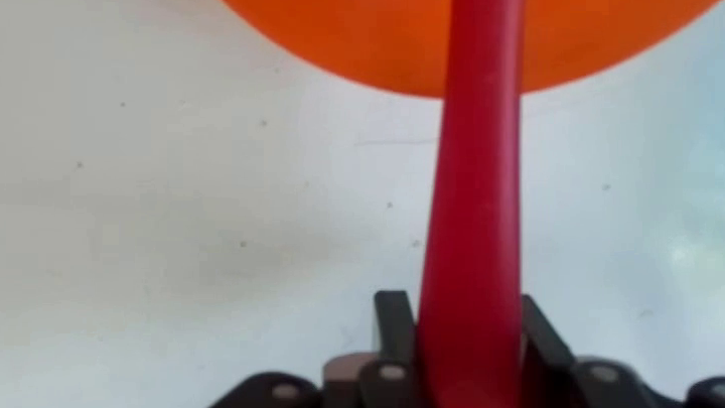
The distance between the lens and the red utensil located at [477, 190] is 14.0 cm.
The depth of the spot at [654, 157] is 20.0 cm.
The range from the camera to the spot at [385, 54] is 16.4 cm.
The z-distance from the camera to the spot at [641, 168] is 20.1 cm.
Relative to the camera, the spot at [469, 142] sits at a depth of 14.1 cm.
